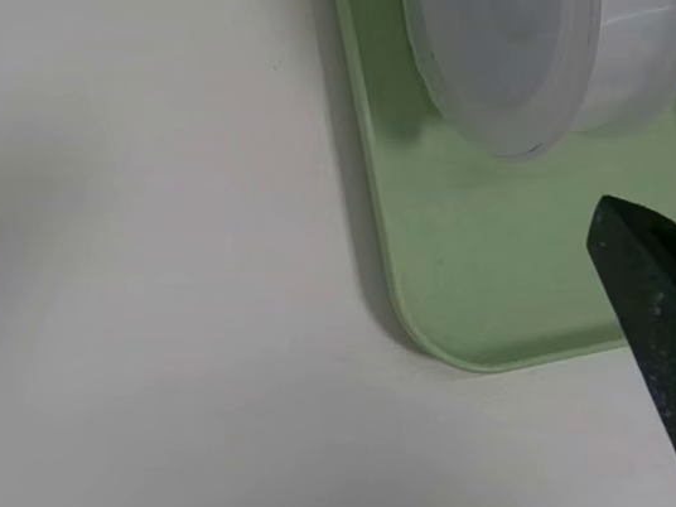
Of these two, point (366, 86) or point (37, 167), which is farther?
point (366, 86)

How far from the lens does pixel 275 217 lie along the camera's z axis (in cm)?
28.2

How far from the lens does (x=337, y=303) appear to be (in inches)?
11.28

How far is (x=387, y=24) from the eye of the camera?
0.970 feet

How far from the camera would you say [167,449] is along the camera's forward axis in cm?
26.8

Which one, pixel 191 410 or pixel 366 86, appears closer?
pixel 191 410

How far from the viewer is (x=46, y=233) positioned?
10.28 inches

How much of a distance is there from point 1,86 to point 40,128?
1.9cm

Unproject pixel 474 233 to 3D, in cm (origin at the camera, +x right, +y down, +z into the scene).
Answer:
(4.7, -0.7, 30.0)

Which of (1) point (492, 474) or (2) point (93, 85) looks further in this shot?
(1) point (492, 474)

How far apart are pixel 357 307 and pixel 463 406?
52 millimetres

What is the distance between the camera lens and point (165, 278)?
27.1cm

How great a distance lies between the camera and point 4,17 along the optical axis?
0.261 meters

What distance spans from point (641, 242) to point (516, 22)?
136 mm

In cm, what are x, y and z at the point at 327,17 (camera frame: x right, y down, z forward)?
(-0.5, -8.4, 29.2)

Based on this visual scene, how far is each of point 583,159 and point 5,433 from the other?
0.226 metres

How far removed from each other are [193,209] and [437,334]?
0.096 metres

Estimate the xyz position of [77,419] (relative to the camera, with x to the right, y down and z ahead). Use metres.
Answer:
(-0.087, 0.055, 0.261)

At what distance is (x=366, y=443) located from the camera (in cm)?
28.6

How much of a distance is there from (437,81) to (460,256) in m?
0.062

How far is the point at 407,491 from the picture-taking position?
28.9 centimetres
